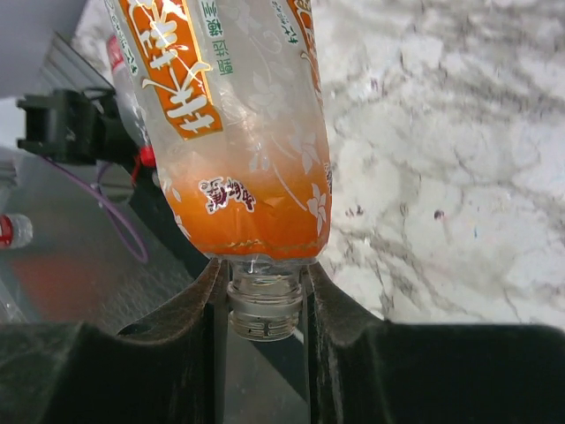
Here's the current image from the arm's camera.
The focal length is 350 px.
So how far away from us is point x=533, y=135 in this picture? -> 302 millimetres
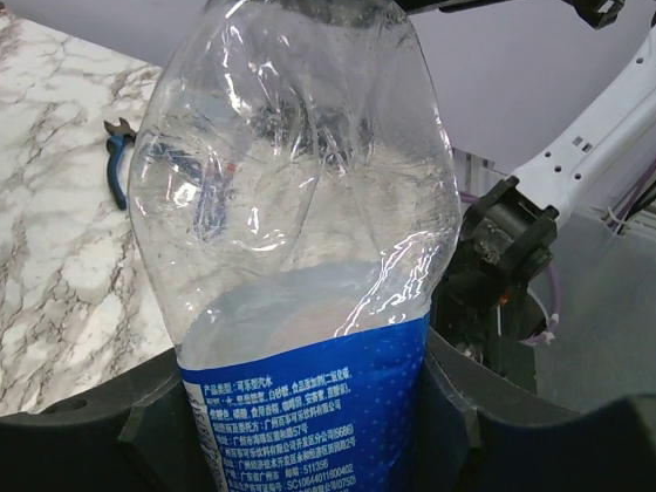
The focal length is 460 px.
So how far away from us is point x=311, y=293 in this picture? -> 91 millimetres
